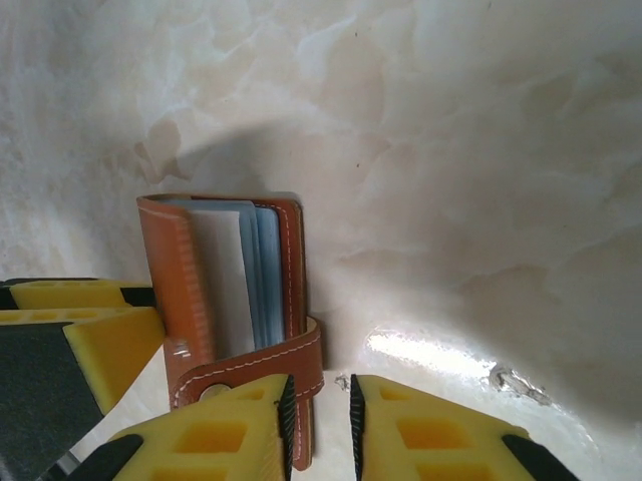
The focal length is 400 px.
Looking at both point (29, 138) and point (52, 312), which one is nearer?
point (52, 312)

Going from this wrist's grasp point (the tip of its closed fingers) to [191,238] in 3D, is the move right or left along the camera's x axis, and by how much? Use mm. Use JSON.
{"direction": "left", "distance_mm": 41}

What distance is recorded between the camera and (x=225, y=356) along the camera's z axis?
0.436 feet

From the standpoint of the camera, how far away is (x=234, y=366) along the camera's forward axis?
0.11m

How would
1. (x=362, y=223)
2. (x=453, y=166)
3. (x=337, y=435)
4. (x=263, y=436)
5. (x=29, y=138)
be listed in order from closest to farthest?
(x=263, y=436)
(x=453, y=166)
(x=362, y=223)
(x=337, y=435)
(x=29, y=138)

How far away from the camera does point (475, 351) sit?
103 mm

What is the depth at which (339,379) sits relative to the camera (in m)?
0.14

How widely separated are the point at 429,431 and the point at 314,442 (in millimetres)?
93

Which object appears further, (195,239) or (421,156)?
(195,239)

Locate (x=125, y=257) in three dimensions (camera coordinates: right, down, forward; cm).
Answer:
(-10.9, 0.7, 22.0)

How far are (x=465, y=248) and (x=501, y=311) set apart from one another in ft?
0.06

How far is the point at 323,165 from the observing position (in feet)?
0.40

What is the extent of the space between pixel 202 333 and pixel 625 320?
0.11 m

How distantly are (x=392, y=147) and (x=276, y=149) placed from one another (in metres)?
0.04

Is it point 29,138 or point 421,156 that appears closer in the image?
point 421,156

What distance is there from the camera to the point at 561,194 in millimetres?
83

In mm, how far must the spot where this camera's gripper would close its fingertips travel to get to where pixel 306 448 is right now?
68

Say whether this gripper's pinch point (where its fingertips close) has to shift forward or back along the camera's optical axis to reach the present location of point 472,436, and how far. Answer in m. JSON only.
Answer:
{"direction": "back", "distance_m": 0.030}

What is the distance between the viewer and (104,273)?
0.798ft

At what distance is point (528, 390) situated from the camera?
0.10 metres

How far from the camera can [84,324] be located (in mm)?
134

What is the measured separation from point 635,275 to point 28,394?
0.17 m

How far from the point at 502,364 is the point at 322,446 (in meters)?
0.08

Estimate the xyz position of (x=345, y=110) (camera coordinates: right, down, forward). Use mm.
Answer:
(7, -38, 112)

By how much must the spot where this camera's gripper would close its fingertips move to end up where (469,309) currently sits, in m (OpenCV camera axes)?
(0.038, -0.019, 0.008)

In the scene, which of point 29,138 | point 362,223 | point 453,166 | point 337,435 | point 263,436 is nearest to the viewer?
point 263,436

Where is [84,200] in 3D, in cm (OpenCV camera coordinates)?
(-14.4, -2.7, 23.9)
